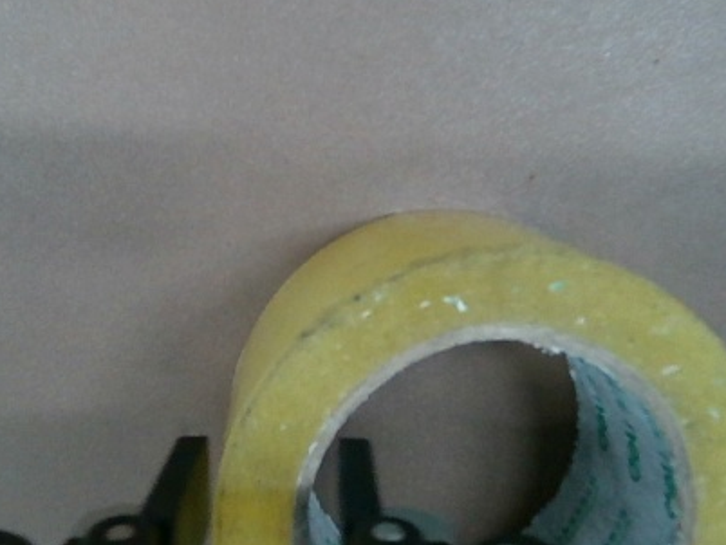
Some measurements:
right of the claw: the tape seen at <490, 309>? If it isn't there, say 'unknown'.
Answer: yes
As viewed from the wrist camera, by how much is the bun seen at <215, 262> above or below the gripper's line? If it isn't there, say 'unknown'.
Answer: unknown
